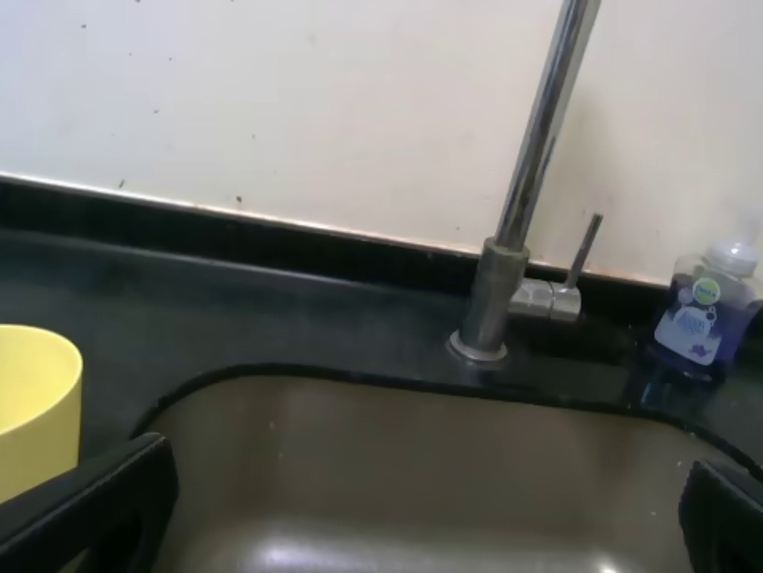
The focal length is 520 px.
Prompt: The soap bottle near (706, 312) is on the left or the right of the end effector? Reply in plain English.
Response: right

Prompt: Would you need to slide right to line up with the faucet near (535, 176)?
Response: yes

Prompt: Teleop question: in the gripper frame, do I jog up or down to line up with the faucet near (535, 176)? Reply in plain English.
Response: It's down in the gripper's frame.

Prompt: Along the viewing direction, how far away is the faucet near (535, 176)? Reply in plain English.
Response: 0.365 m, roughly.

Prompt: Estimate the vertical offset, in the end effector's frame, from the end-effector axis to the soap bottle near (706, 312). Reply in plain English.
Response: The gripper should go 0.146 m down.

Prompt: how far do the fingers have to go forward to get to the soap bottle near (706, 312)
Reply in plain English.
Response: About 0.305 m, forward only.

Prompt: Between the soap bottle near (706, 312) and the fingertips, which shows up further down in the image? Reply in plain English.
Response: In the image, the fingertips appear further down.

